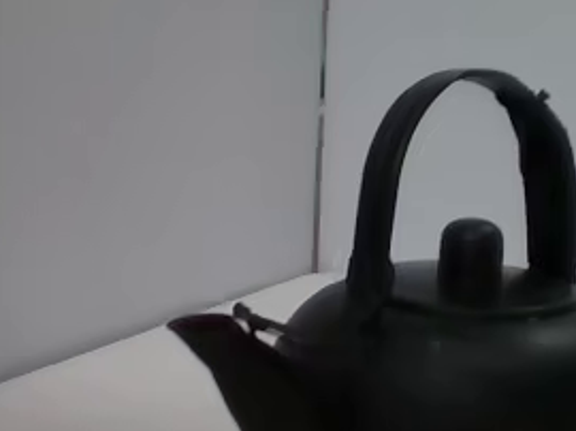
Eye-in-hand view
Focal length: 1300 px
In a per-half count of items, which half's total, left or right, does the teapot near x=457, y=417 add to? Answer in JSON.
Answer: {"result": "right"}
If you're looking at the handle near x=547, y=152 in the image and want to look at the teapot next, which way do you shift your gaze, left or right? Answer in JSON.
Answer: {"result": "left"}
